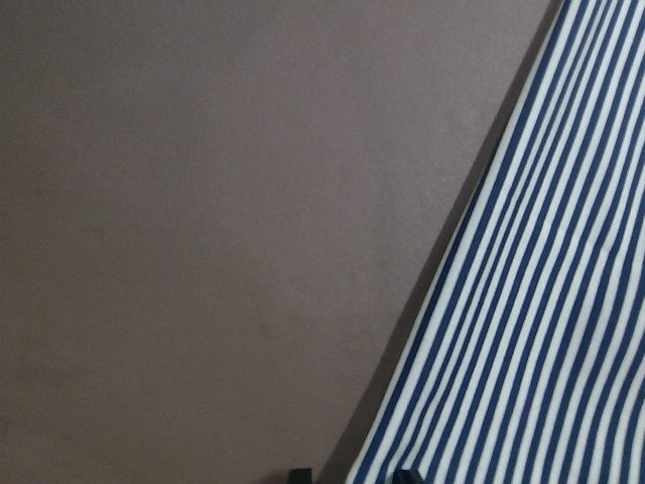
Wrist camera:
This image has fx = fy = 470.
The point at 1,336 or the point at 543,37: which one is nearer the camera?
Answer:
the point at 1,336
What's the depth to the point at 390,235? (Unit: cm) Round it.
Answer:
17 centimeters
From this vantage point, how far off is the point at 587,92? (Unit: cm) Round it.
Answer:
18 centimeters
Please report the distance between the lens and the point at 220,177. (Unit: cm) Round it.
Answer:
16 centimeters
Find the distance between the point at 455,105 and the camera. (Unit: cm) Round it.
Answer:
17 centimeters
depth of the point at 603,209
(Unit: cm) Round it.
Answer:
18 centimeters
